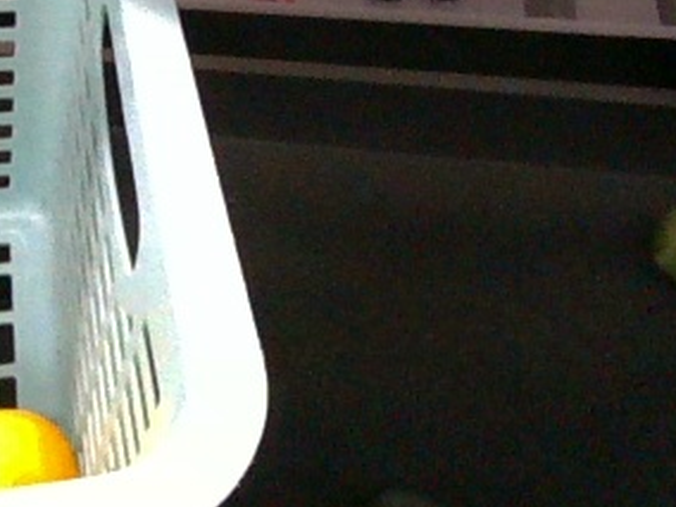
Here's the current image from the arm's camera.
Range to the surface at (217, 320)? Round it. 0.21 m
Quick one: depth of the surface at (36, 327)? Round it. 0.42 m
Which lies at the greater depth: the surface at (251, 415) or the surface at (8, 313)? the surface at (8, 313)
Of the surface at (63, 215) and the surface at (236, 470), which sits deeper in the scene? the surface at (63, 215)
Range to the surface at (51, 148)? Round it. 0.43 m
